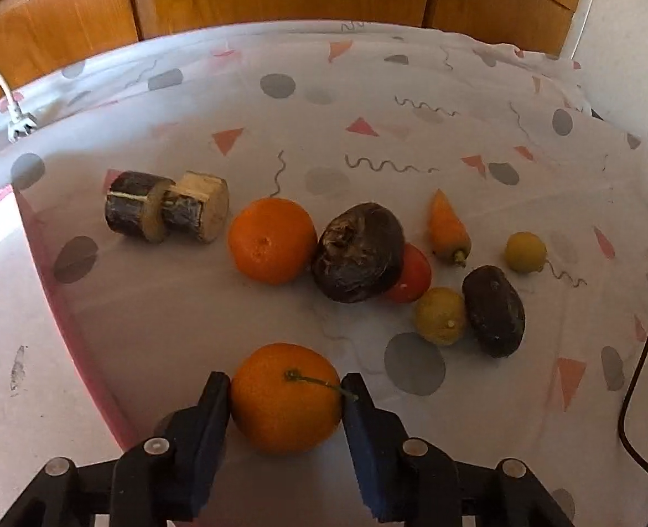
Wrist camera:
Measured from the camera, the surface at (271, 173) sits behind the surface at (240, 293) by 56 millimetres.
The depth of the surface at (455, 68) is 330 millimetres.
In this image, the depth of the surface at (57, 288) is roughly 137 millimetres.
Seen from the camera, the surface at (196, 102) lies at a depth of 248 millimetres.
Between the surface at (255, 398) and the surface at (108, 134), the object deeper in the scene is the surface at (108, 134).
